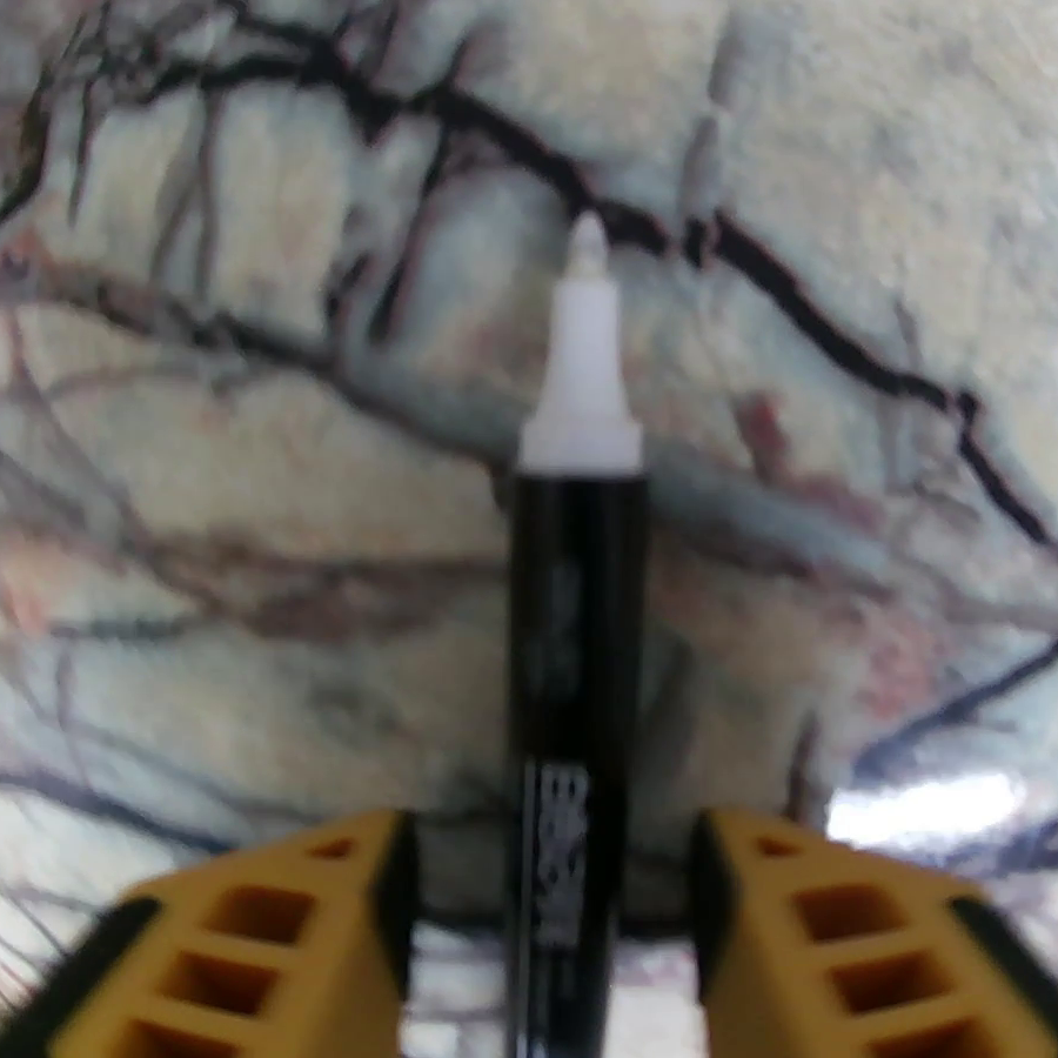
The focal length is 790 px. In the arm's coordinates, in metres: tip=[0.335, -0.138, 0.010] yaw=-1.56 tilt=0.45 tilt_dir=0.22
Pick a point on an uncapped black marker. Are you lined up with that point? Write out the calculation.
Uncapped black marker: at (576, 605)
Spot straight below the gripper: (516, 815)
Offset right in the picture ≈ 0.007 m
Offset up in the picture ≈ 0.031 m
Picture right, in the arm's axes = (cos(yaw), sin(yaw)) = (cos(-1.56), sin(-1.56)) = (0.011, -1.000)
Picture up, in the arm's axes = (-sin(yaw), cos(yaw)) = (1.000, 0.011)
Move = offset right × picture right + offset up × picture up = 0.007 × (0.011, -1.000) + 0.031 × (1.000, 0.011) = (0.031, -0.007) m
New position = tip + move = (0.335, -0.138) + (0.031, -0.007) = (0.366, -0.145) m
Length of the move = √(0.031² + (-0.007)²) = 0.032 m
Lined up (within 0.02 m)? 0.032 ≥ 0.02, so no
